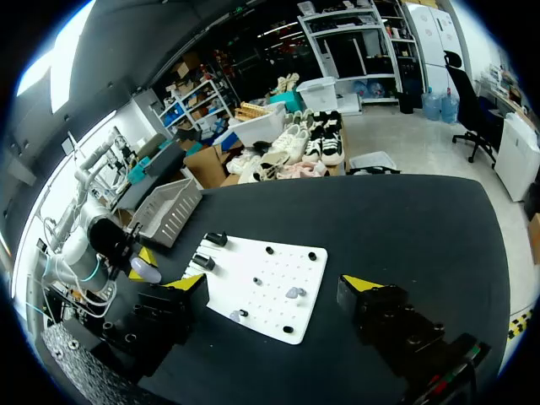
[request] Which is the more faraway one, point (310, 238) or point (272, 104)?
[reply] Point (272, 104)
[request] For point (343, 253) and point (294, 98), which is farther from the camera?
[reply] Point (294, 98)
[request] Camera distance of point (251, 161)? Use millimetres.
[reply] About 1030mm
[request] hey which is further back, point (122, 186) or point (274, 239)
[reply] Point (122, 186)
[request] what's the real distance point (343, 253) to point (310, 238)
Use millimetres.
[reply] About 70mm
